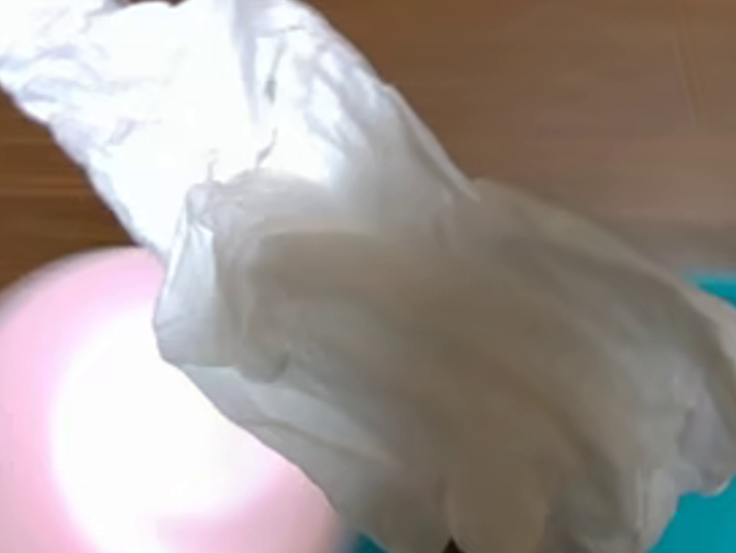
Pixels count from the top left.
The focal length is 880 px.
the surface at (82, 222) distance from viewpoint - 13 inches
range to the surface at (419, 49) - 12 inches
the surface at (419, 49) to the surface at (17, 111) straight line - 6 inches
depth at the surface at (217, 419) - 12 inches
